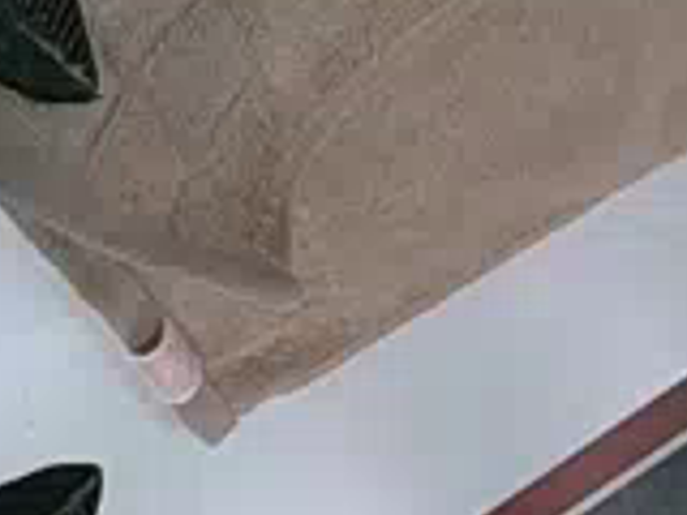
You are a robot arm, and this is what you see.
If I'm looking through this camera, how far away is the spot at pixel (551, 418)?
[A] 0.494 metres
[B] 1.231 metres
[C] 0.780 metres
A
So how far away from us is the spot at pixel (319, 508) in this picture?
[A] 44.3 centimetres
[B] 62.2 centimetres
A
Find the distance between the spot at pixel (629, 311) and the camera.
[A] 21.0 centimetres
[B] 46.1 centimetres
B
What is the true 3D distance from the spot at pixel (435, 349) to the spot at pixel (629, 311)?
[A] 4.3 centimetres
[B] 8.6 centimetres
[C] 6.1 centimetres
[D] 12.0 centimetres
D
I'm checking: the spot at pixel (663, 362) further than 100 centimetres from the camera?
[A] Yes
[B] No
B
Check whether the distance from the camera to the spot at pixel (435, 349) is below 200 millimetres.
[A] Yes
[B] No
B
